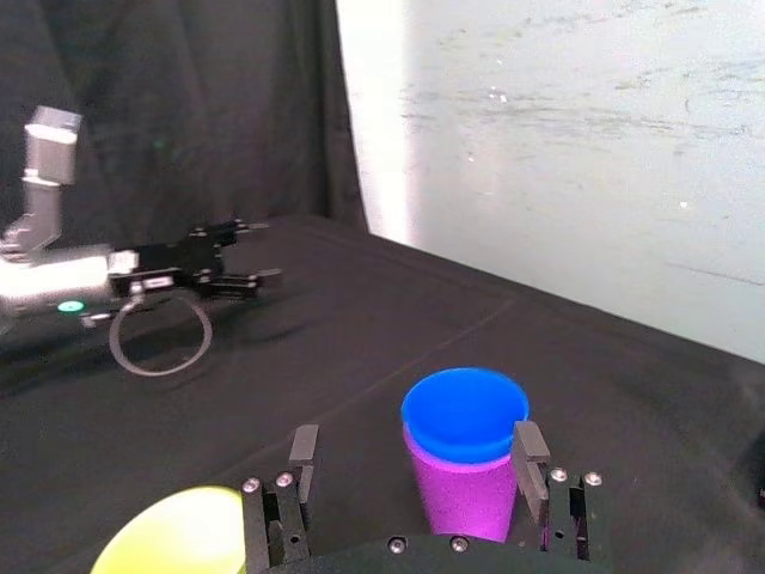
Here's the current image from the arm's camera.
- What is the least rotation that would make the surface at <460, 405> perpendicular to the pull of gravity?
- 80 degrees
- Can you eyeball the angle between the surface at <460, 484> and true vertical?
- 8 degrees
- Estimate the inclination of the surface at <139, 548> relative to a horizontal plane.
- 70 degrees
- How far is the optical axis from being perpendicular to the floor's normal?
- 25 degrees
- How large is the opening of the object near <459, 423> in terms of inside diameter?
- 5.8 cm
